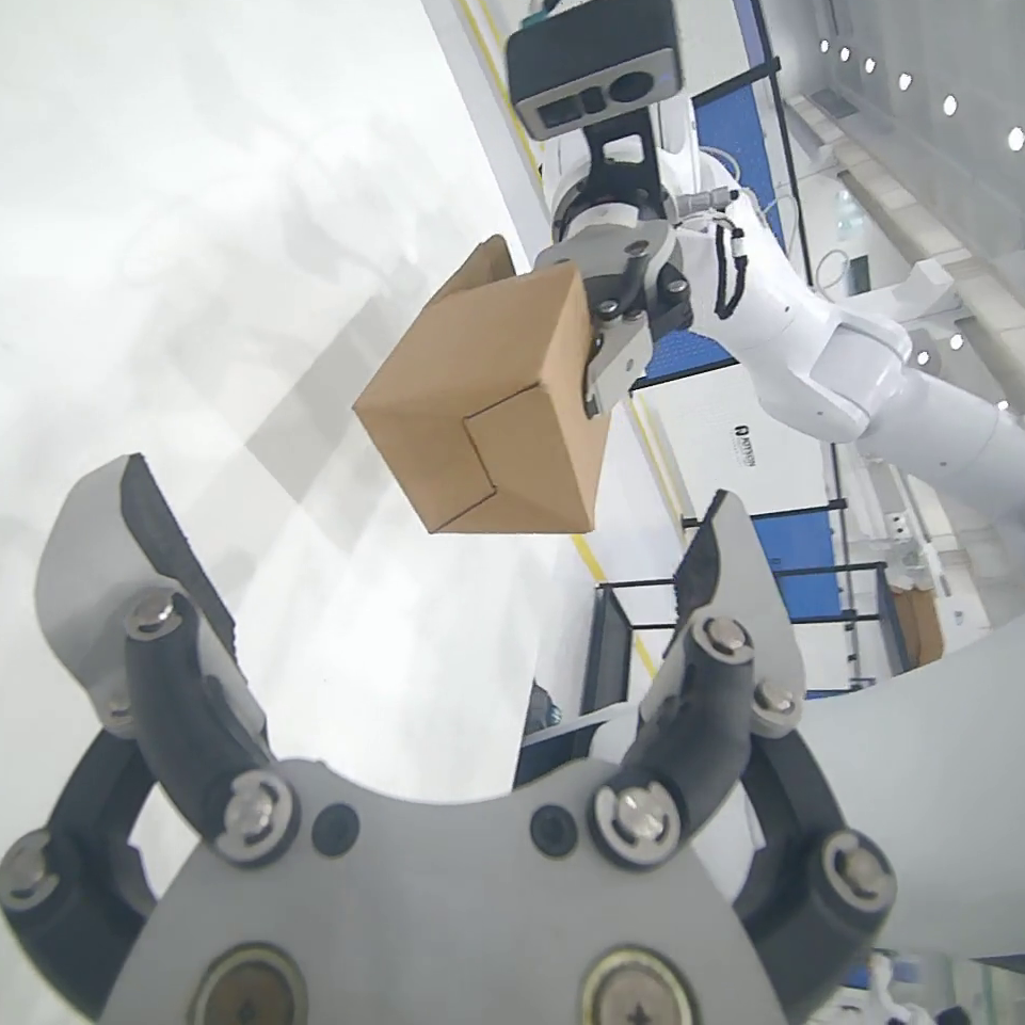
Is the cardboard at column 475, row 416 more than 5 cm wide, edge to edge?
Yes
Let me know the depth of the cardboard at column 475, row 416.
18.4 cm
